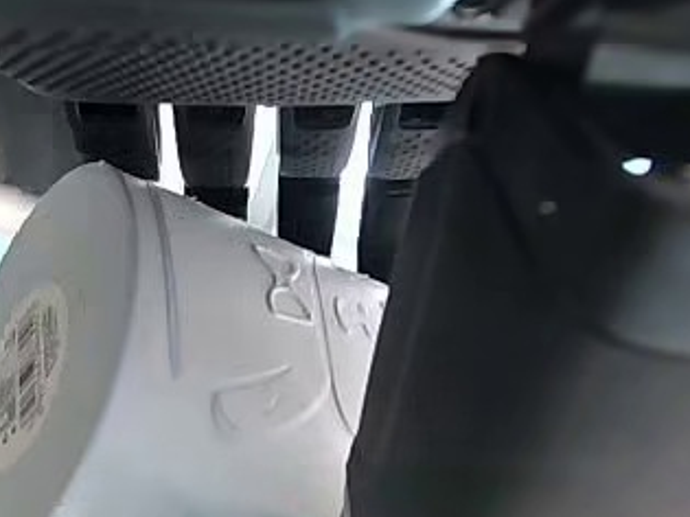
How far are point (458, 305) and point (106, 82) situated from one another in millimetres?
52

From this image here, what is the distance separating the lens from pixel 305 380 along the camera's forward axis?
0.346 feet

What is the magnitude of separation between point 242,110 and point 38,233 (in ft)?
0.15

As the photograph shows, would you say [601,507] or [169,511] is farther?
[169,511]

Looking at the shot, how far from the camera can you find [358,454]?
6.7cm

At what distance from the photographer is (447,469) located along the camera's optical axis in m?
0.06

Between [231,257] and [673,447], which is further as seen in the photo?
[231,257]

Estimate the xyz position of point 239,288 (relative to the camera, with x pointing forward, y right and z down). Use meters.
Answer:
(0.108, -0.017, 0.005)

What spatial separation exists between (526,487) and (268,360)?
56 millimetres

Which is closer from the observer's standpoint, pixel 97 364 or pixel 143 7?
pixel 143 7

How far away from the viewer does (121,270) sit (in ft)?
0.32

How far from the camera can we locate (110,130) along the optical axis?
12.5 cm

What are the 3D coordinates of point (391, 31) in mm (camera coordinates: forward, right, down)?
(70, 4, -23)

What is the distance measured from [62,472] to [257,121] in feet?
0.27

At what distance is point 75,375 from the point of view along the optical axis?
96 mm

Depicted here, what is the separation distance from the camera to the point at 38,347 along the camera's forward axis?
10.5 centimetres

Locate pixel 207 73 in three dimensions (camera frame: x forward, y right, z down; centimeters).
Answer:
(7.9, -1.6, -2.2)

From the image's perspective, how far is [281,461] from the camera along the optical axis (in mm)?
98

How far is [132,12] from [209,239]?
0.06 metres

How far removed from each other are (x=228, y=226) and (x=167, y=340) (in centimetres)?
2.9

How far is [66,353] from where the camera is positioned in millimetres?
99
